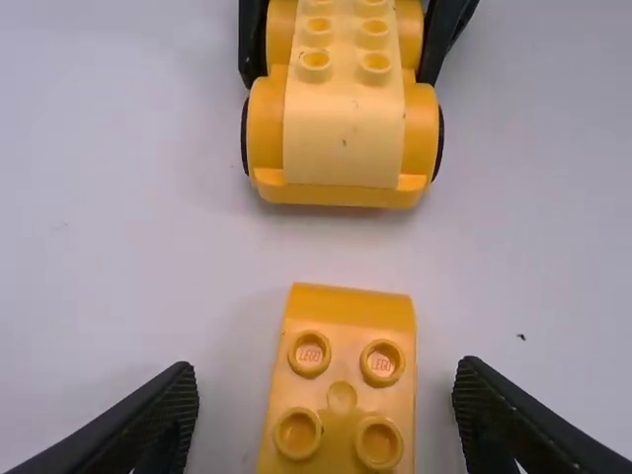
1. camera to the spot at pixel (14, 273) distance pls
12 centimeters
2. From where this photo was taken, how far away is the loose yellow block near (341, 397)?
8 centimeters
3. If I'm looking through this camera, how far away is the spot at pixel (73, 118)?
15 centimeters
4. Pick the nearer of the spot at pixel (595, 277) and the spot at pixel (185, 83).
the spot at pixel (595, 277)
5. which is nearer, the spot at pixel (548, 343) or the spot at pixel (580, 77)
the spot at pixel (548, 343)
